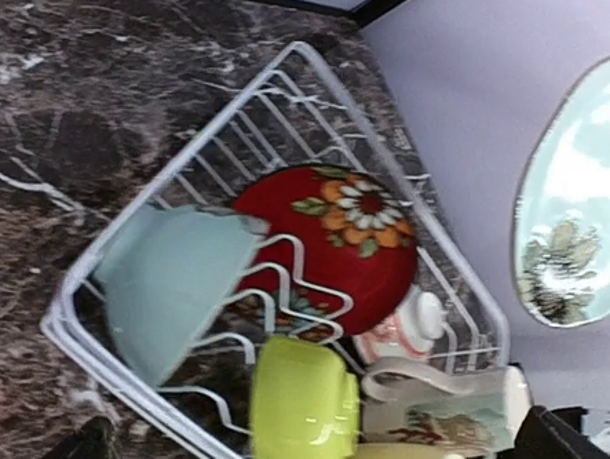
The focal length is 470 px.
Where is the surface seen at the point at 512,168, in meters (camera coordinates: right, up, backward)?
(0.356, 0.100, -0.751)

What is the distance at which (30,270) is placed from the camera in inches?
10.73

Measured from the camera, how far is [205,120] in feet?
1.42

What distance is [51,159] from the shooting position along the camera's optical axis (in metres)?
0.30

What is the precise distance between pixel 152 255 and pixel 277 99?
33.9 cm

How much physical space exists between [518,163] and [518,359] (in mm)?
375

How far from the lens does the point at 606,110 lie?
24.7cm

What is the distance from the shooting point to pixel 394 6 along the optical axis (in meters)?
0.79

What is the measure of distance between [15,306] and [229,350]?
0.17 metres

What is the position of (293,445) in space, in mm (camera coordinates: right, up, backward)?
(-7, -129, -262)

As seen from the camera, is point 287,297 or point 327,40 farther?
point 327,40

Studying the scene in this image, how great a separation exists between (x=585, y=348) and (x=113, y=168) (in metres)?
0.82

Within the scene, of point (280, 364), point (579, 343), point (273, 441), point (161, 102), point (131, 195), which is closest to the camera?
point (273, 441)

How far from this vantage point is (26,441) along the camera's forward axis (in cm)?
23.5

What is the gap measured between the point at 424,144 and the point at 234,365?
0.60 m

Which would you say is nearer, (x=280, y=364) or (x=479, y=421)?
(x=280, y=364)

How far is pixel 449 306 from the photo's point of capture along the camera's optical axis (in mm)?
673

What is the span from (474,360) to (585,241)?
1.414 ft

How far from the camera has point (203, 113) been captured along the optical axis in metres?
0.43

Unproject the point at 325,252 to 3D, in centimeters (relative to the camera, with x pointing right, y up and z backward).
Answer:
(1.6, -1.8, -36.3)

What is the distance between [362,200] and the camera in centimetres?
34.2

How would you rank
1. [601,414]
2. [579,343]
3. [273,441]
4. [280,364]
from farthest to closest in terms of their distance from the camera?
1. [579,343]
2. [601,414]
3. [280,364]
4. [273,441]

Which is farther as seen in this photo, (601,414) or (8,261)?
(601,414)
